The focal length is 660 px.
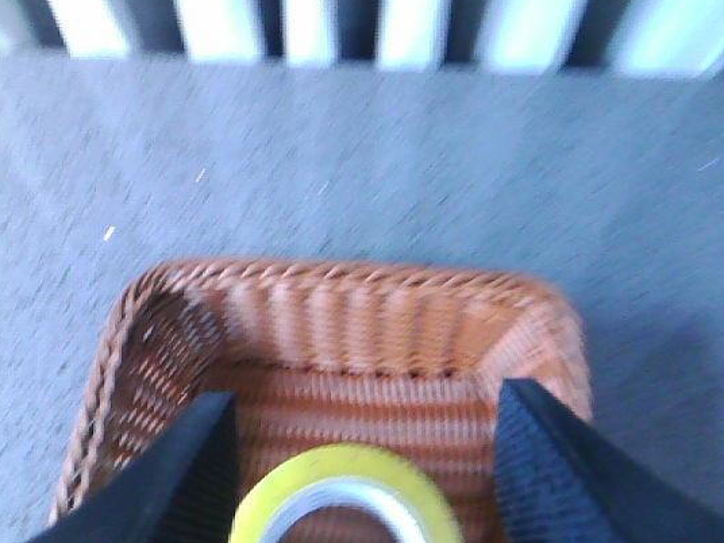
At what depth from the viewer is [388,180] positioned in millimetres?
469

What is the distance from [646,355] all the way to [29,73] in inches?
18.96

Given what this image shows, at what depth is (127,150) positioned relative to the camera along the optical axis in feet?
1.563

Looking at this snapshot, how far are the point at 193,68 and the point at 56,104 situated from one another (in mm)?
102

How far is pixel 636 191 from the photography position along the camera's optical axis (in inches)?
18.40

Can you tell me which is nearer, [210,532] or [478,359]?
[210,532]

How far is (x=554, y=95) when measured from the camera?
506mm

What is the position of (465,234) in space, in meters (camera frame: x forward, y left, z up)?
(0.451, -0.071, 0.025)

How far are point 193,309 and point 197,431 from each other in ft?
0.937

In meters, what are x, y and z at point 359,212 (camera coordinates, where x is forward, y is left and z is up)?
(0.455, 0.001, 0.041)

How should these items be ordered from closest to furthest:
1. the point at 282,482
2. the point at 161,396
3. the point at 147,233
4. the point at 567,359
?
the point at 282,482 → the point at 567,359 → the point at 161,396 → the point at 147,233

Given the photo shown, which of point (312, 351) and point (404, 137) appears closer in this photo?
point (312, 351)

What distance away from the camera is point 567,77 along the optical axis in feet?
1.686

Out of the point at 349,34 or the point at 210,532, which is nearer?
the point at 210,532

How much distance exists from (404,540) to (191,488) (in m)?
0.251

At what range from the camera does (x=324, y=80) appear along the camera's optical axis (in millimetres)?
508

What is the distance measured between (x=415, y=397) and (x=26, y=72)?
38.1 centimetres

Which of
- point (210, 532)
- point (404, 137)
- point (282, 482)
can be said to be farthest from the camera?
point (404, 137)

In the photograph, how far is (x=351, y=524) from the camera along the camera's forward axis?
351mm

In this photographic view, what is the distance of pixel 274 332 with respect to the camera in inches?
14.95

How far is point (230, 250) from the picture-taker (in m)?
0.439

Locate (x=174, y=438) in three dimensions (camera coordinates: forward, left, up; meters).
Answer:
(0.089, 0.025, -0.022)

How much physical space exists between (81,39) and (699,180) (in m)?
0.470
